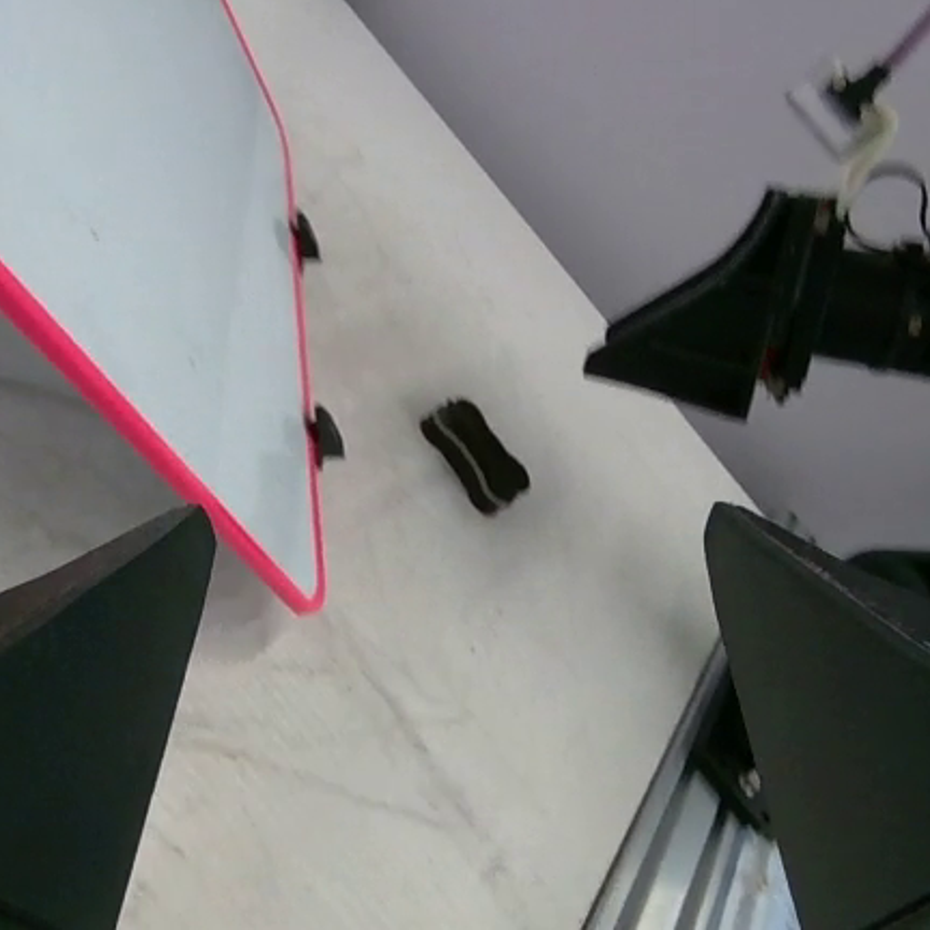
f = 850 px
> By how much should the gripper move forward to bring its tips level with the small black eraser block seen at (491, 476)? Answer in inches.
8.2
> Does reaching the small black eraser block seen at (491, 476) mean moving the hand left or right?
right
